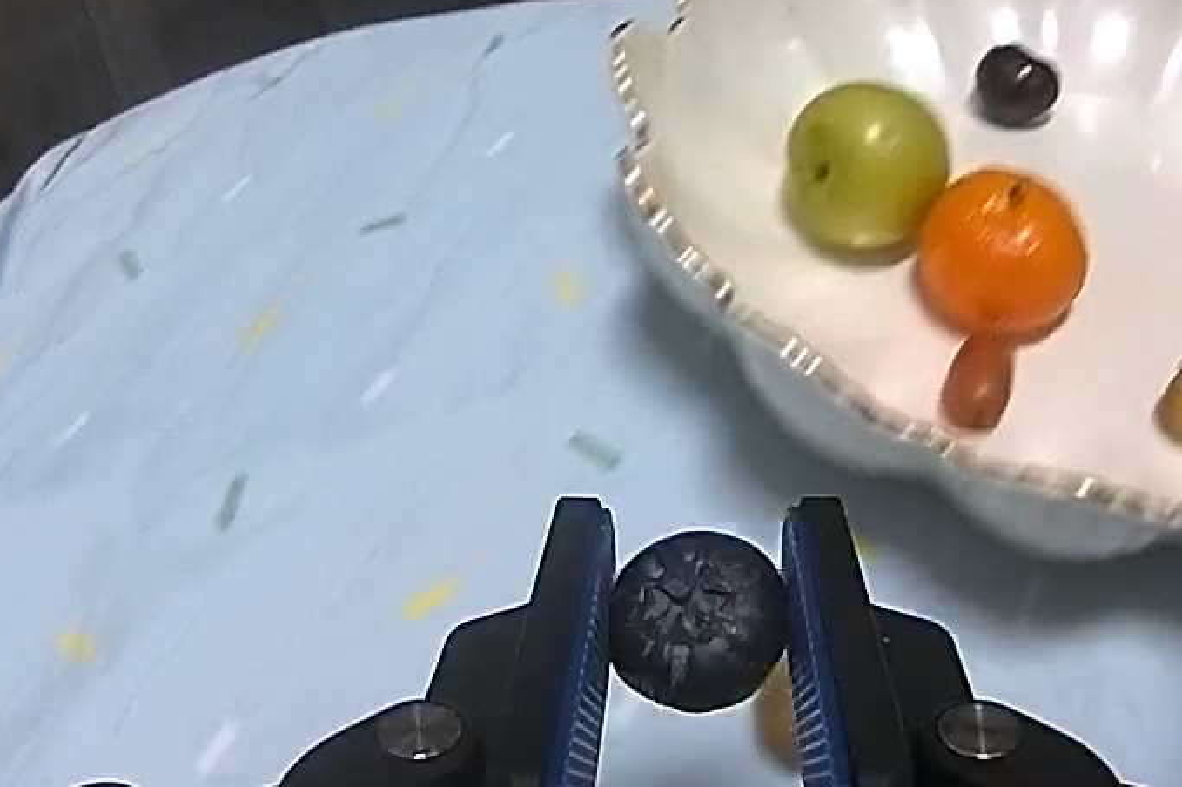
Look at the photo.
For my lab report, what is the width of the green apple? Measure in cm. 4.7 centimeters
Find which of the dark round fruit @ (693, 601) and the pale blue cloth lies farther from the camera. the pale blue cloth
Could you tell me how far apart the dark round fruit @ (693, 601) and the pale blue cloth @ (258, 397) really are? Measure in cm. 21.8 centimeters
